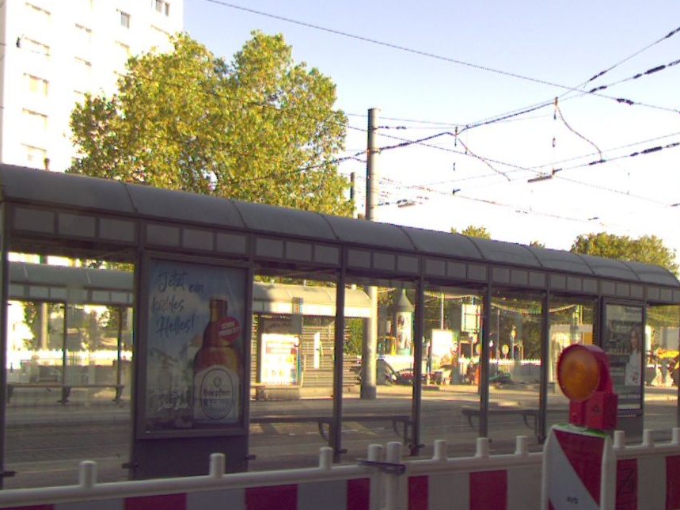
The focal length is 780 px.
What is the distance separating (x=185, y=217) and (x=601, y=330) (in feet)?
24.8

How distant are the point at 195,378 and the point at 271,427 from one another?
6378 millimetres

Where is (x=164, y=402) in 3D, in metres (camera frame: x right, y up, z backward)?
(-1.85, -1.49, -8.05)

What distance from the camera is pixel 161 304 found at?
8.19 m

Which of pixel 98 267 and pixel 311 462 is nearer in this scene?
pixel 311 462

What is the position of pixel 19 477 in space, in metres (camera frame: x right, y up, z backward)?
(-3.21, -2.13, -7.61)

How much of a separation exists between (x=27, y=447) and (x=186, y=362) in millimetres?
4660

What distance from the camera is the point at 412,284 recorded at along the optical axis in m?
10.3

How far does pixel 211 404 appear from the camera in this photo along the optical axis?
8.38m

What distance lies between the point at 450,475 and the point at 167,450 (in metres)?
3.16

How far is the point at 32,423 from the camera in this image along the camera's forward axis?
14449 mm

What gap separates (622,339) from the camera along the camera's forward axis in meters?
13.2

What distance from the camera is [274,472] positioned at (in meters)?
8.41

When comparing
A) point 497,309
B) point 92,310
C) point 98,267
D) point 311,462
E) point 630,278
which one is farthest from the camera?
point 497,309

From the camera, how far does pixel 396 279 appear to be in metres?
12.3

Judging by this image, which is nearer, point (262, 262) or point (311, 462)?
point (311, 462)

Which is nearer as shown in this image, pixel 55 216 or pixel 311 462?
pixel 55 216

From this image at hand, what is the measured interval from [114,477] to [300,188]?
3323 centimetres

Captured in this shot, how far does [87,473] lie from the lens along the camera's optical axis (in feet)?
25.9

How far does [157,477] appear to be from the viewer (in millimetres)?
7813

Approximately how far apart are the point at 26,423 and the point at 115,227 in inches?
319

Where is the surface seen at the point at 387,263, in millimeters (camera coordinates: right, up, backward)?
(603, -110, -10055)

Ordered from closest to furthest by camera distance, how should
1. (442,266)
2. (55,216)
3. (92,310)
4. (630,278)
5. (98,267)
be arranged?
1. (55,216)
2. (442,266)
3. (630,278)
4. (98,267)
5. (92,310)
